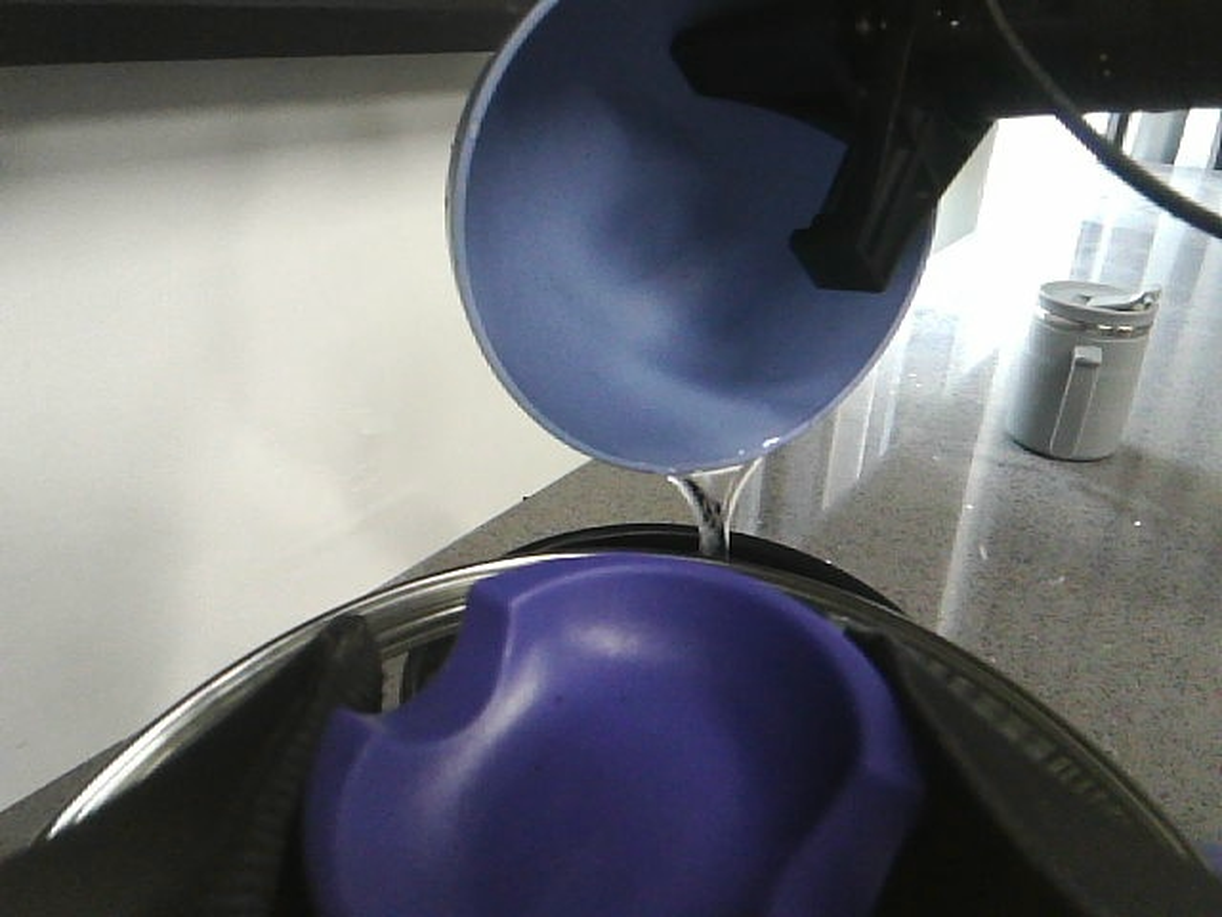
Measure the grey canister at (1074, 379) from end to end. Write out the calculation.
Actual size ~ 13.9 cm
Endpoints: (1054, 457), (1100, 285)
Size in the image = sqrt((1100 - 1054)**2 + (457 - 285)**2) = 178 px
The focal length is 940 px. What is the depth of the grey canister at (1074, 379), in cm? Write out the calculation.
Distance = focal length * actual size / size in the image = 940 * 13.9 / 178 = 73.4 cm
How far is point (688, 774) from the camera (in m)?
0.10
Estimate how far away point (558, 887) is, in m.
0.09
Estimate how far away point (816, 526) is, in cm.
64.1
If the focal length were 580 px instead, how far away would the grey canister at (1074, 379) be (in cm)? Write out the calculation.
Distance = focal length * actual size / size in the image = 580 * 13.9 / 178 = 45.3 cm
